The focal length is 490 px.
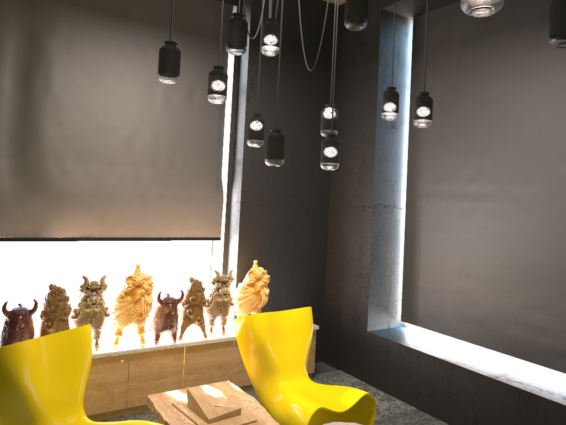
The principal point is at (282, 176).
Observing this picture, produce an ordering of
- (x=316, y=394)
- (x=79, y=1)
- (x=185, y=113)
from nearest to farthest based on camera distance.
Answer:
1. (x=316, y=394)
2. (x=79, y=1)
3. (x=185, y=113)

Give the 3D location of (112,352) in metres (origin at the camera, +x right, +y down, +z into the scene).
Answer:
(-1.29, 1.32, 3.70)

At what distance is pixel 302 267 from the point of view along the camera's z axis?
5.19 metres

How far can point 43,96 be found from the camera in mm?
4021

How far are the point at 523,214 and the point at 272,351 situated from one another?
228 centimetres

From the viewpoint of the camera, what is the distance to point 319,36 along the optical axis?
5.34 metres

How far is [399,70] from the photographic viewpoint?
16.6ft

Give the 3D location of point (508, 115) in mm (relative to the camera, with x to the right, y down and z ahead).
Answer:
(1907, -517, 4139)

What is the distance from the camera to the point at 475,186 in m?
4.36

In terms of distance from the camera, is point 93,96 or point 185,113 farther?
point 185,113

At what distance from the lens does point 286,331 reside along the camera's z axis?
3.82 meters

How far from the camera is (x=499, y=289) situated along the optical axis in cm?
410

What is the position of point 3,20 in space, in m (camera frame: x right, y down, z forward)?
(-2.23, -1.24, 3.89)

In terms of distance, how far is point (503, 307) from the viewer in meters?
4.06

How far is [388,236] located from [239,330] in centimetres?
194

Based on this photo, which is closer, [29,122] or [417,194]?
[29,122]

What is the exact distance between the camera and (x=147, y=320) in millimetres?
4529

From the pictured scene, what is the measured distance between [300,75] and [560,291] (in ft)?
10.2

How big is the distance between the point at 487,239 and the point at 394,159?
123cm

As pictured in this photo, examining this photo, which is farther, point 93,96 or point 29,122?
point 93,96

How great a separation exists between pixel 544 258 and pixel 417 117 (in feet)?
5.39

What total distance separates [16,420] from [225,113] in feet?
10.7

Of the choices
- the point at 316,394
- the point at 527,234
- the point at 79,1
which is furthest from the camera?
the point at 79,1
